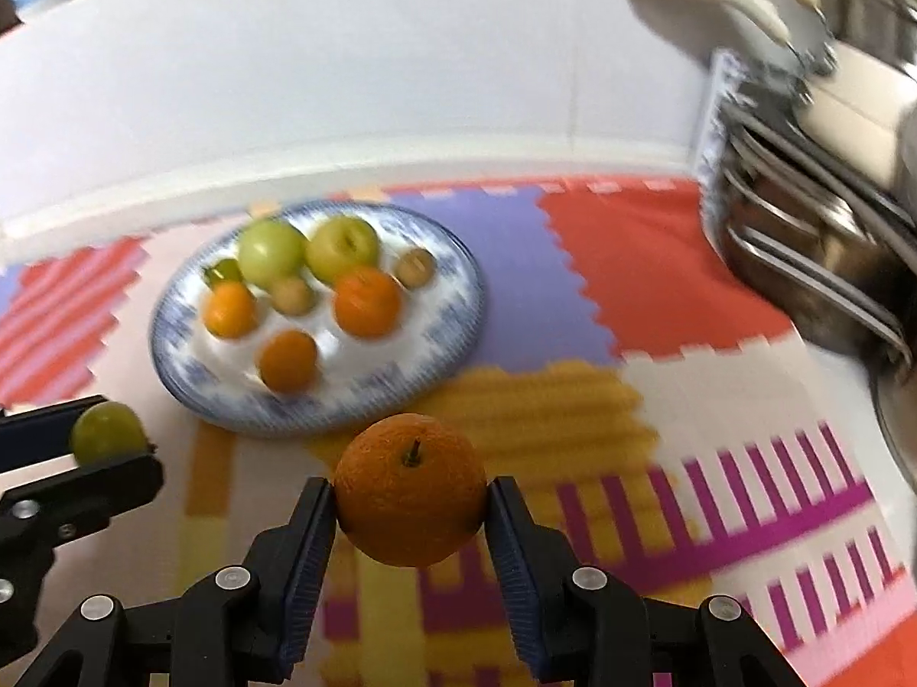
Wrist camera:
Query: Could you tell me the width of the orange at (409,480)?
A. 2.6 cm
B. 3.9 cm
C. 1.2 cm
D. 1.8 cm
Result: B. 3.9 cm
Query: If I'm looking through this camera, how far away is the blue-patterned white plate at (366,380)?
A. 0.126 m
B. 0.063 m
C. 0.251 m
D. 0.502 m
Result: C. 0.251 m
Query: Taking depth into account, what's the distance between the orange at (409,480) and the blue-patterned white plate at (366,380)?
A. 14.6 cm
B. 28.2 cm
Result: A. 14.6 cm
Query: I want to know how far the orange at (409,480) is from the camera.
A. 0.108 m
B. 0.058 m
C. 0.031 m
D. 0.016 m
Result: A. 0.108 m
